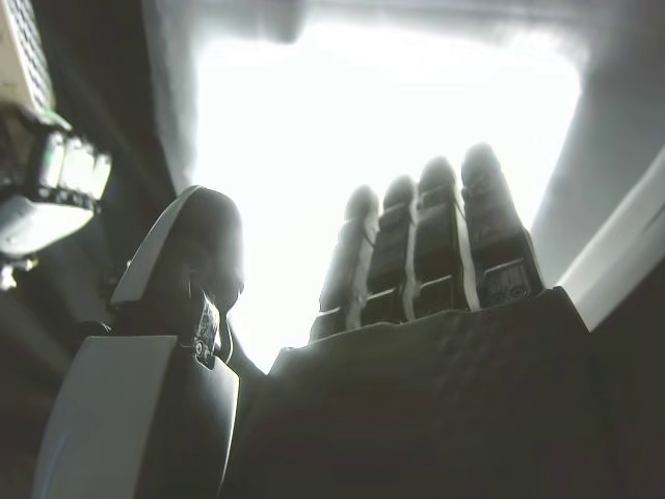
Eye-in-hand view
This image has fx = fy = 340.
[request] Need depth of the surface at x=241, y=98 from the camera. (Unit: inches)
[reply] Looks like 16.6 inches.
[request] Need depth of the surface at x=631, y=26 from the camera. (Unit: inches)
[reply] Looks like 9.2 inches.
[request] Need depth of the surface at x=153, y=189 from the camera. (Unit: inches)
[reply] Looks like 22.1 inches.
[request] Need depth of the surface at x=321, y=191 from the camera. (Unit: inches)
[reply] Looks like 17.4 inches.
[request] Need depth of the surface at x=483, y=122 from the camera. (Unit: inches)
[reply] Looks like 12.1 inches.
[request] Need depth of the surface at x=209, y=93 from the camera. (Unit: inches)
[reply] Looks like 17.3 inches.
